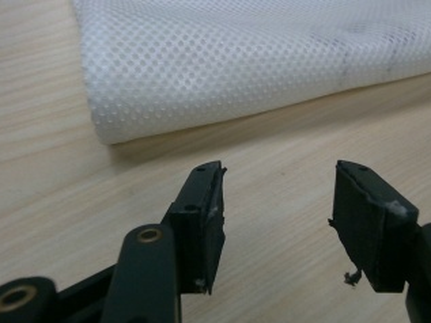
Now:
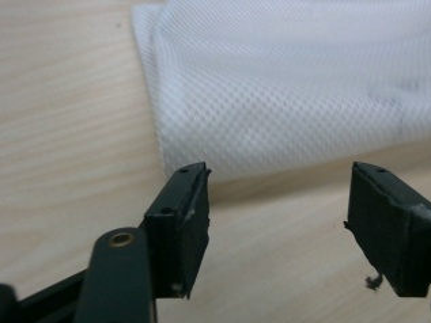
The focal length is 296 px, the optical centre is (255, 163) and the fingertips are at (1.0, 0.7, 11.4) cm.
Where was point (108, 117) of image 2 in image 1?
[39, 75]
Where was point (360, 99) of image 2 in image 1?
[302, 40]
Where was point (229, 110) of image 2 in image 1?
[160, 55]
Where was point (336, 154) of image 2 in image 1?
[281, 101]
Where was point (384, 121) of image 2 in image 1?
[327, 62]
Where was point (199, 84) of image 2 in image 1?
[127, 28]
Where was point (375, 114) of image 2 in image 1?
[318, 55]
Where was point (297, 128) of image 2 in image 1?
[235, 72]
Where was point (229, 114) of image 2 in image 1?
[161, 59]
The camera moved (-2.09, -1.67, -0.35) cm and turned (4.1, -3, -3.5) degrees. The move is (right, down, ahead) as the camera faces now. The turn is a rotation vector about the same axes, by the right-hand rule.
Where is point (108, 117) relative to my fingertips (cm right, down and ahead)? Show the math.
Match in image 1: (39, 75)
Lens distortion: small
Without the rotation = (39, 75) rotated by (-4.1, 3, 3.5) degrees = (70, 88)
Disparity in x = 70 - 108 = -38 px
Pixels from centre = 70 - 255 = -185 px
Depth = (focal length × move right - pixels from centre × move ahead) / disparity = (296 × (-2.09) - (-185) × (-0.35)) / (-38) = (-618.64 - 64.75) / (-38) = -683.39 / (-38) = 18.0 cm
Right of the camera = (x - centre x) × depth / focal length = (108 - 255) × 18.0 / 296 = -8.9 cm
Down from the camera = (y - centre y) × depth / focal length = (117 - 163) × 18.0 / 296 = -2.8 cm
From the fingertips = (right, down, depth) - fingertips = (-8.9, -2.8, 18.0) - (1.0, 0.7, 11.4) = (-9.9, -3.5, 6.6) cm
Would the fingertips close on that exact spot? no
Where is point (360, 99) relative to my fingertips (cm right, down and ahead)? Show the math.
Match in image 1: (302, 40)
Lens distortion: small
Without the rotation = (302, 40) rotated by (-4.1, 3, 3.5) degrees = (323, 67)
Disparity in x = 323 - 360 = -37 px
Pixels from centre = 323 - 255 = 68 px
Depth = (focal length × move right - pixels from centre × move ahead) / disparity = (296 × (-2.09) - 68 × (-0.35)) / (-37) = (-618.64 - (-23.8)) / (-37) = -594.84 / (-37) = 16.1 cm
Right of the camera = (x - centre x) × depth / focal length = (360 - 255) × 16.1 / 296 = 5.7 cm
Down from the camera = (y - centre y) × depth / focal length = (99 - 163) × 16.1 / 296 = -3.5 cm
From the fingertips = (right, down, depth) - fingertips = (5.7, -3.5, 16.1) - (1.0, 0.7, 11.4) = (4.7, -4.2, 4.7) cm
Would the fingertips close on that exact spot? no
